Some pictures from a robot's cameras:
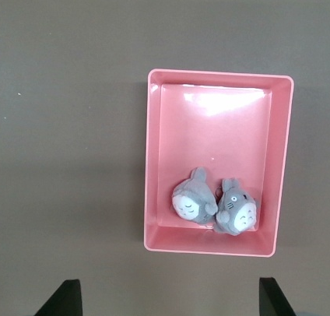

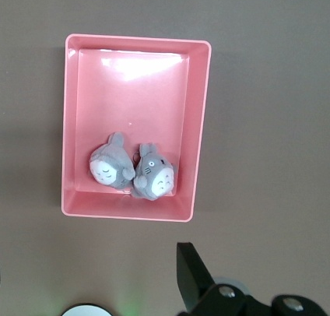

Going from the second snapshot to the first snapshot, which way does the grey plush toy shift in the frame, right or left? Right.
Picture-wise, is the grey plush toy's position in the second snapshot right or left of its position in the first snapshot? Left.
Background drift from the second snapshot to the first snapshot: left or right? Right.
